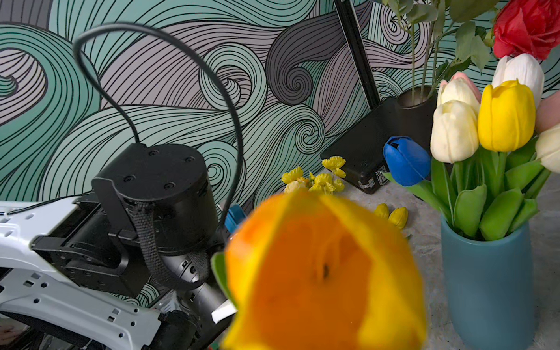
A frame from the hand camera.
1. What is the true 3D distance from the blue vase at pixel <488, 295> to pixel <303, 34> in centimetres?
about 67.7cm
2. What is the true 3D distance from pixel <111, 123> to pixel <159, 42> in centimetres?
about 18.2cm
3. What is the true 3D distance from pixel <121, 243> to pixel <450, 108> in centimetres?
about 27.6cm
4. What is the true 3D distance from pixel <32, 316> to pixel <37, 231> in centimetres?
about 21.3cm
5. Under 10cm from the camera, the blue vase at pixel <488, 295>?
no
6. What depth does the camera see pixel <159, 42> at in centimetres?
about 60.0cm
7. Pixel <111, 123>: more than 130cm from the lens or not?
no
